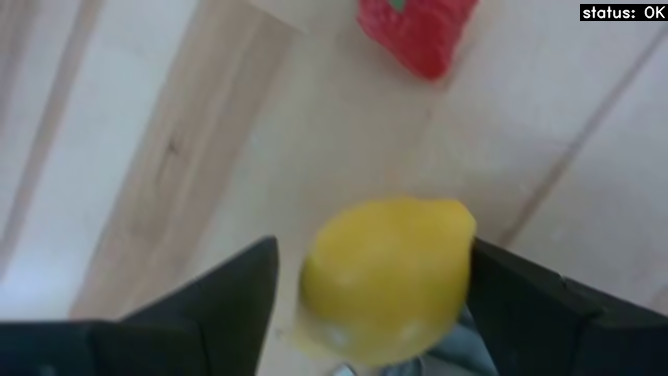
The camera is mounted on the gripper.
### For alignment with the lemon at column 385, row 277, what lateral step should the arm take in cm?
right: 0.2 cm

